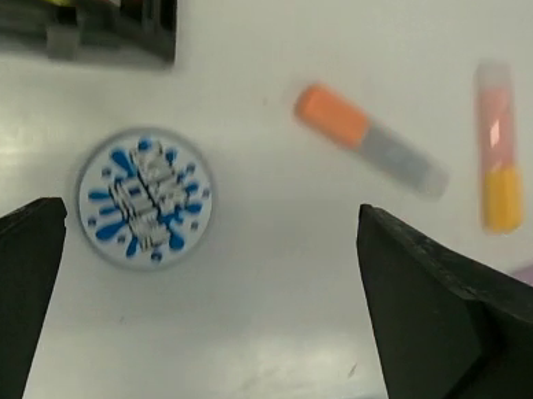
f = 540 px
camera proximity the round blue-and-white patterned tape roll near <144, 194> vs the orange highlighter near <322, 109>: The round blue-and-white patterned tape roll
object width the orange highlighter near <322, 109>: 0.02 m
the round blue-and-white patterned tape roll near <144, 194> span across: 0.06 m
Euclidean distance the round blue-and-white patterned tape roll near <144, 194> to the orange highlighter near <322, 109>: 0.13 m
